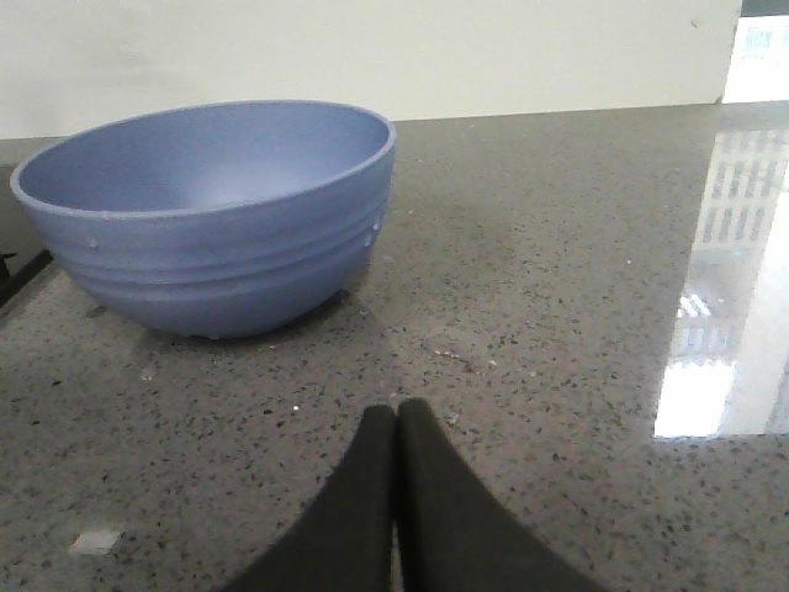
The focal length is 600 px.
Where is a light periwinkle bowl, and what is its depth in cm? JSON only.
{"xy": [212, 221], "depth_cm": 18.8}
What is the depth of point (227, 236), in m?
0.193
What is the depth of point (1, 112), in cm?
54.5
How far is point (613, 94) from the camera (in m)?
0.532
